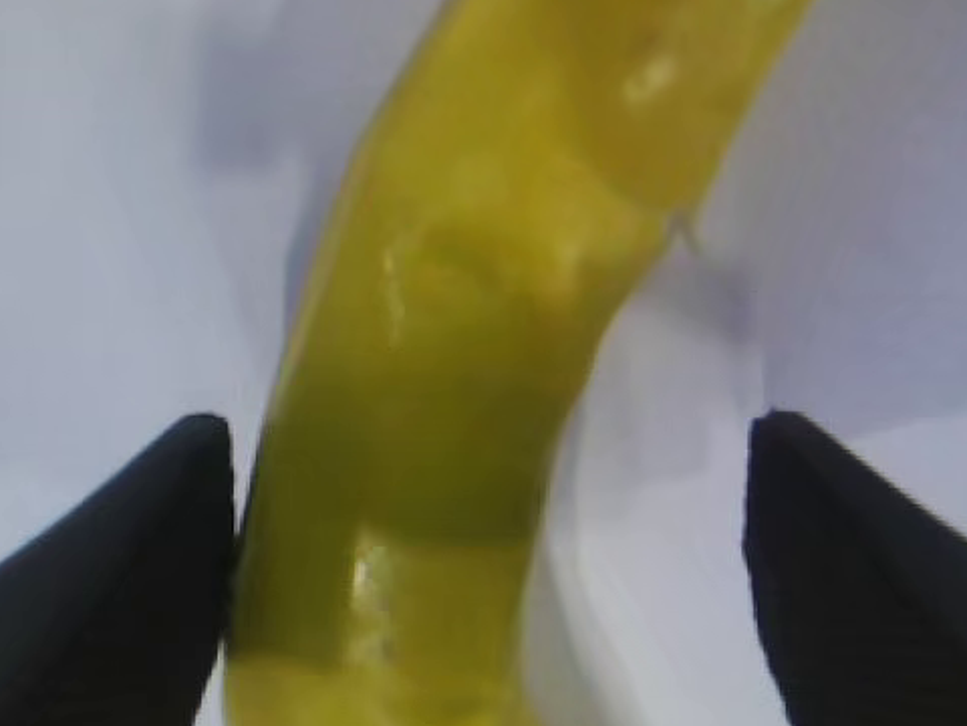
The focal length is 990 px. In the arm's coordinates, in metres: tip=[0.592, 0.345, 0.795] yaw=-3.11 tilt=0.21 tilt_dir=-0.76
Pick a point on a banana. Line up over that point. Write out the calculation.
Banana: pixel (532, 214)
Going straight down, the gripper lands at: (489, 484)
Offset right in the picture ≈ 0.005 m
Offset up in the picture ≈ 0.036 m
Picture right, in the arm's axes = (cos(yaw), sin(yaw)) = (cos(-3.11), sin(-3.11)) = (-1.000, -0.032)
Picture up, in the arm's axes = (-sin(yaw), cos(yaw)) = (0.032, -1.000)
Move = offset right × picture right + offset up × picture up = 0.005 × (-1.000, -0.032) + 0.036 × (0.032, -1.000) = (-0.004, -0.036) m
New position = tip + move = (0.592, 0.345) + (-0.004, -0.036) = (0.588, 0.309) m
Length of the move = √((-0.004)² + (-0.036)²) = 0.036 m
Lined up before moving (within 0.02 m)? 0.036 ≥ 0.02, so no
